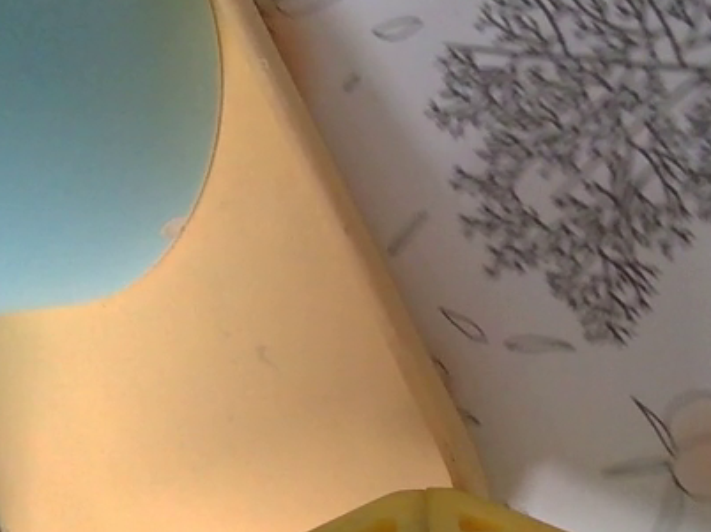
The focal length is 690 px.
the spot at [381, 504] depth (from camera):
9 cm
the spot at [559, 380] distance from viewpoint:
10 cm
larger camera distance the spot at [48, 416] or the spot at [379, 297]:
the spot at [48, 416]
the spot at [52, 248] range from camera:
11 cm
measured depth of the spot at [536, 462]:
10 cm
camera range to the spot at [529, 75]:
10 cm
